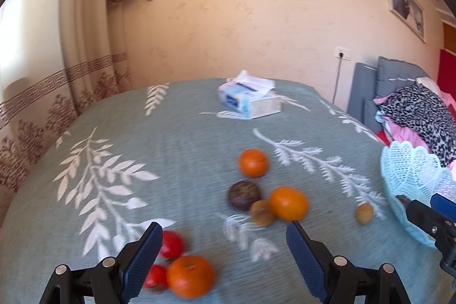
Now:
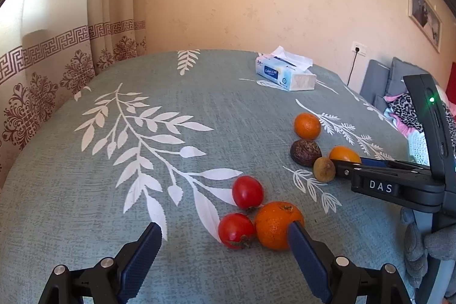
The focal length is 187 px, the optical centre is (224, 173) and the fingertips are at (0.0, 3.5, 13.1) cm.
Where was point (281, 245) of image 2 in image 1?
[188, 295]
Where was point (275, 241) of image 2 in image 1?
[182, 291]
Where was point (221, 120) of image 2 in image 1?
[168, 167]
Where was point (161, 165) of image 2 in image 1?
[111, 216]
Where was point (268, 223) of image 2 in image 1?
[171, 277]
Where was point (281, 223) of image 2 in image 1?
[183, 278]
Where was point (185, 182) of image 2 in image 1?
[126, 232]
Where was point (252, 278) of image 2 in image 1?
out of view
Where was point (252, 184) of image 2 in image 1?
[168, 239]
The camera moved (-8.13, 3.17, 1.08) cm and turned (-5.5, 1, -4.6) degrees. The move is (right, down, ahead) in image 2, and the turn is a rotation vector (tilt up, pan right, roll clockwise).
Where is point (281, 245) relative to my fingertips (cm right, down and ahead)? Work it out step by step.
In image 1: (188, 295)
Lens distortion: too large to triangulate
Depth ≈ 12.3 cm
Right of the camera ≈ 4.1 cm
Down from the camera ≈ 5.2 cm
From the fingertips = (right, down, depth) − fingertips = (4.1, 5.2, 12.3) − (0.0, 3.5, 13.1) = (4.1, 1.7, -0.8) cm
Between the fingers? maybe
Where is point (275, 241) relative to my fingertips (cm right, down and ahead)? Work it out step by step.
In image 1: (182, 291)
Lens distortion: too large to triangulate
Depth ≈ 12.2 cm
Right of the camera ≈ 3.6 cm
Down from the camera ≈ 4.8 cm
From the fingertips = (right, down, depth) − fingertips = (3.6, 4.8, 12.2) − (0.0, 3.5, 13.1) = (3.6, 1.3, -0.9) cm
Between the fingers? maybe
